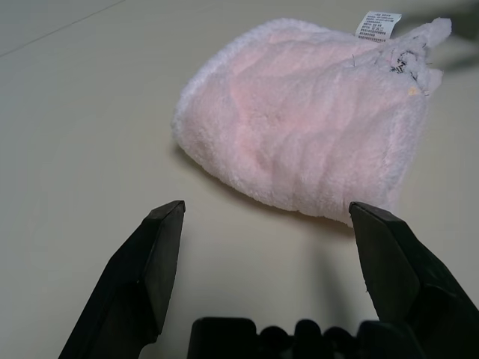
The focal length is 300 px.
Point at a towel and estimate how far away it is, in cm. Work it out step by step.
Pixel: (314, 137)
Edge pixels: (196, 73), (422, 128)
Span in the image = √((422 − 196)² + (128 − 73)²) = 233 px
Real span ≈ 13.3 cm
Depth = focal length × real span / span in the image = 300 × 13.3 / 233 = 17.1 cm
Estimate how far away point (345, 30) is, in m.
0.304
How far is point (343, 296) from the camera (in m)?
0.144
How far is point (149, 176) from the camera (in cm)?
19.2
